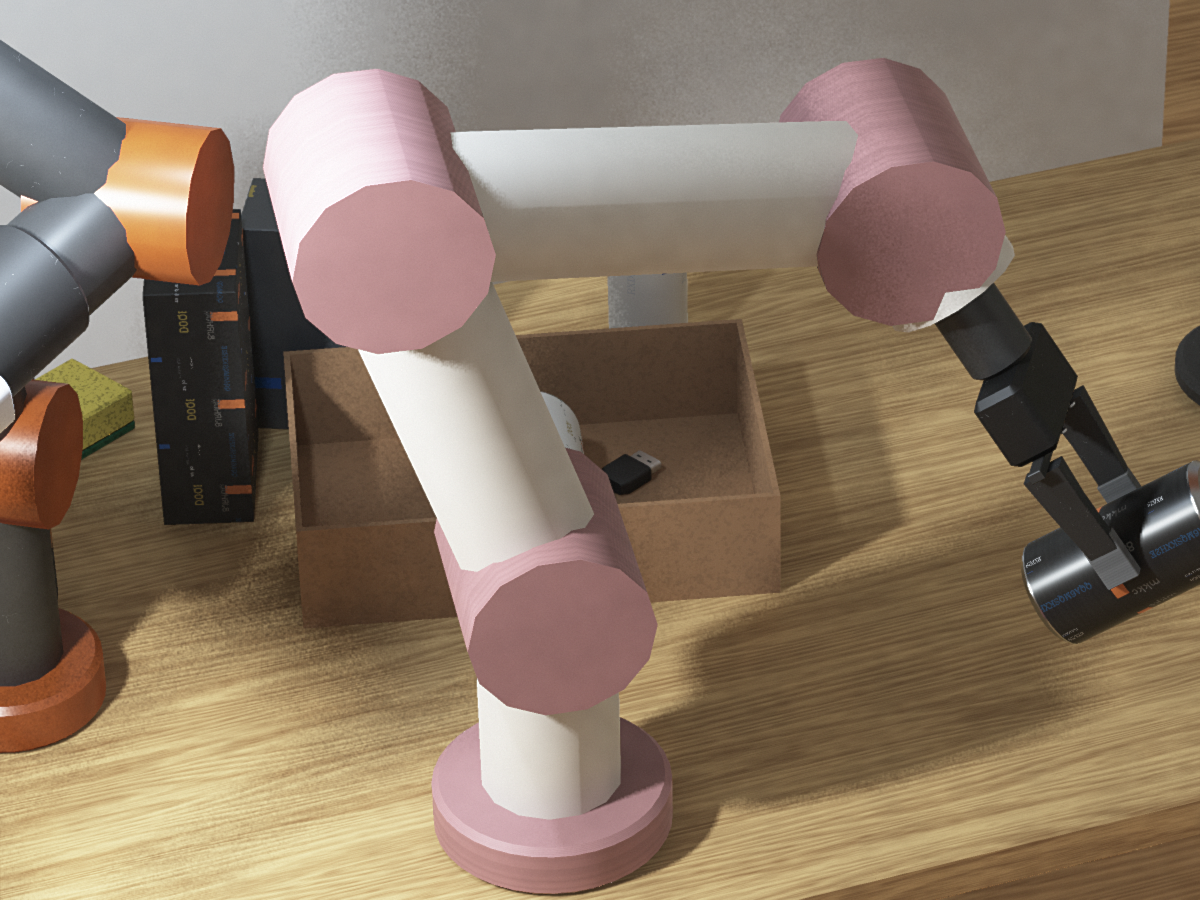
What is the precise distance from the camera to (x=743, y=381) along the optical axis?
3028 mm

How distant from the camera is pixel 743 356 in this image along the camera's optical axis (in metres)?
3.015

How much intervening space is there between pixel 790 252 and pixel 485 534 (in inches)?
9.07

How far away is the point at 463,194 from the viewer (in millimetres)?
2434

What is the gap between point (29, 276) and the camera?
246.4 centimetres

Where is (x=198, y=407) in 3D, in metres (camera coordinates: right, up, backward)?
(-0.254, 0.027, -2.951)

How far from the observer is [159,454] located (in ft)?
9.747

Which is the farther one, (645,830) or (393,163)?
(645,830)

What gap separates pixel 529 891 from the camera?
2692 mm

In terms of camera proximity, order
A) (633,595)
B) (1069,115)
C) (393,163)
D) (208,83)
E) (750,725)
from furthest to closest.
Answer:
1. (1069,115)
2. (208,83)
3. (750,725)
4. (633,595)
5. (393,163)

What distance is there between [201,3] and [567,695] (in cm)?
88.2

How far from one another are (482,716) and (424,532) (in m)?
0.218

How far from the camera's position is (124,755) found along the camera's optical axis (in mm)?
2811

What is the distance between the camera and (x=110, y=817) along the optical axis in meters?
2.763

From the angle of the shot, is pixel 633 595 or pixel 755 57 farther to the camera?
pixel 755 57

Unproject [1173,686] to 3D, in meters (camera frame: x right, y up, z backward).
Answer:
(0.350, -0.144, -2.842)

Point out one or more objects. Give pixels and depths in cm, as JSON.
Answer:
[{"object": "plug", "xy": [631, 472], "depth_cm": 301.4}]

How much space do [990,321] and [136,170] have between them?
19.77 inches
